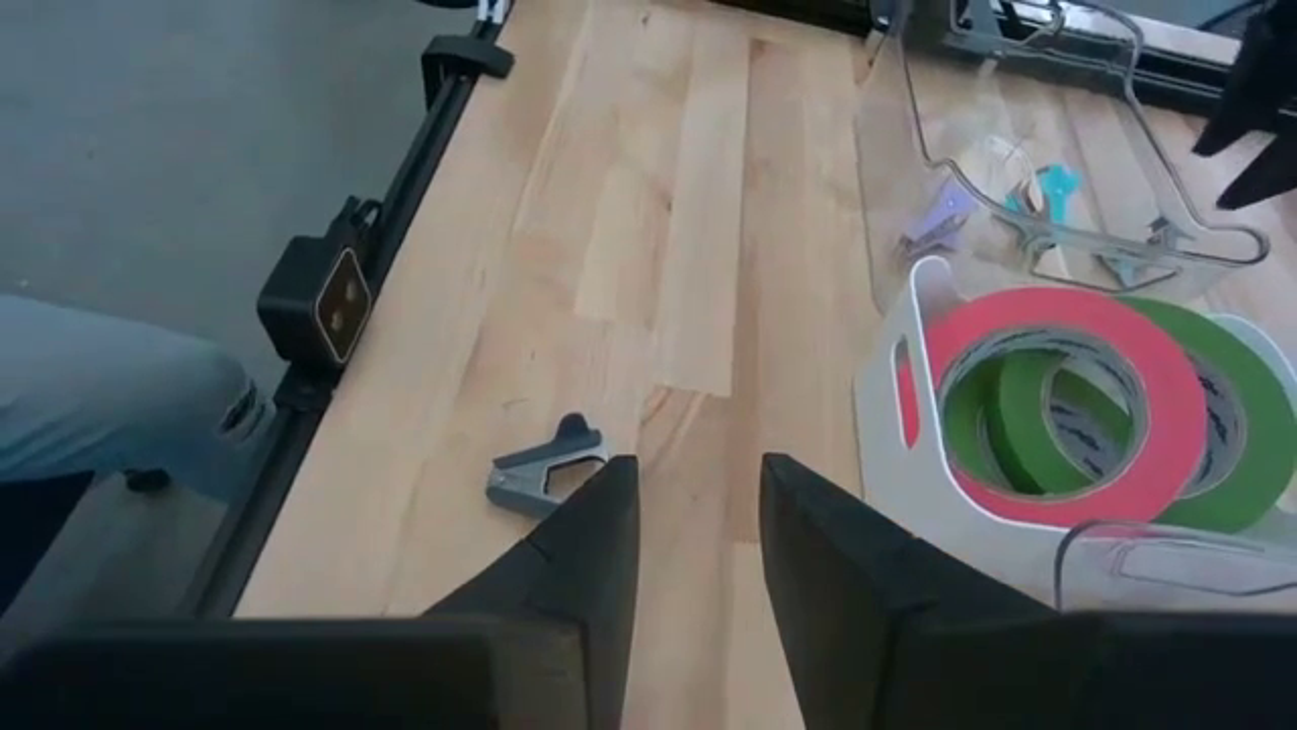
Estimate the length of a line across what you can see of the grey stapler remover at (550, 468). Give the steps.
Actual size ≈ 5.8 cm
Edge pixels: (492, 504), (603, 436)
Apparent size = √((603 − 492)² + (504 − 436)²) = 130 px
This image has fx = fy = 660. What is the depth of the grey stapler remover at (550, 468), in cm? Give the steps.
Distance = focal length × actual size ÷ apparent size = 660 × 5.8 ÷ 130 = 29.4 cm
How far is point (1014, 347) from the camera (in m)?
0.316
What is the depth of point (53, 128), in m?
1.501
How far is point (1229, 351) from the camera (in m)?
0.304
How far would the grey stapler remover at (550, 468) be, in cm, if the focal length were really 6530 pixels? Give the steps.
Distance = focal length × actual size ÷ apparent size = 6530 × 5.8 ÷ 130 = 291.3 cm
